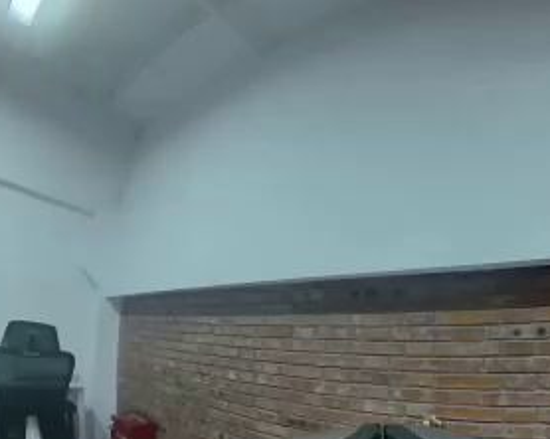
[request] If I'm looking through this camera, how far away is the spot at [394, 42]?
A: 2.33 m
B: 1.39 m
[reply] B
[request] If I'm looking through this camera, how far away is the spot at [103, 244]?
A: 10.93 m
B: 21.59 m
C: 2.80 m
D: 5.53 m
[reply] C
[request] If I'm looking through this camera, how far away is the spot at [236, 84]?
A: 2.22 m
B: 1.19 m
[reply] A
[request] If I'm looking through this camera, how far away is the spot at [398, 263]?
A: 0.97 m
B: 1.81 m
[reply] A
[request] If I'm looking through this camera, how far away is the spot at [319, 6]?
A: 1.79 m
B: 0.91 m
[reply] A
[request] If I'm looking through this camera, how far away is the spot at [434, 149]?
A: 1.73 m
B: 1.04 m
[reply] B
